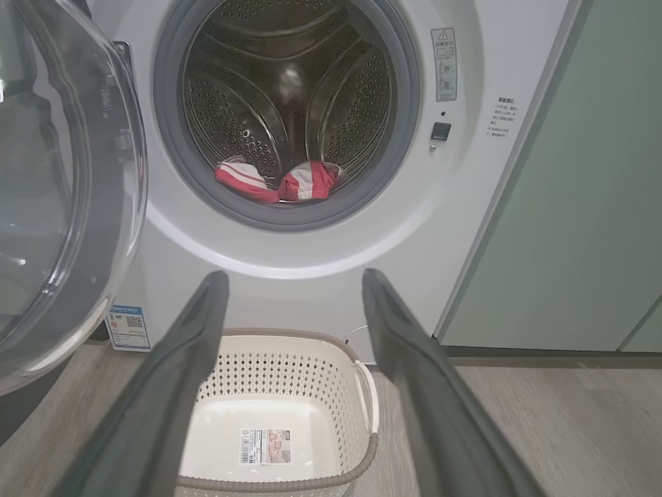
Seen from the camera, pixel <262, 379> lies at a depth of 61.5 cm.
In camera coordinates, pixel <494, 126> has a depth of 46.2 cm.
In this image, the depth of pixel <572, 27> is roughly 42.2 cm.
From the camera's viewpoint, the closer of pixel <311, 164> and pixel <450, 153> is pixel <450, 153>.
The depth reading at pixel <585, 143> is 50.4 cm.
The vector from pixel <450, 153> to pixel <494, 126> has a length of 6.2 cm.
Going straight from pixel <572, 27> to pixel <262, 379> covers 68.7 cm.
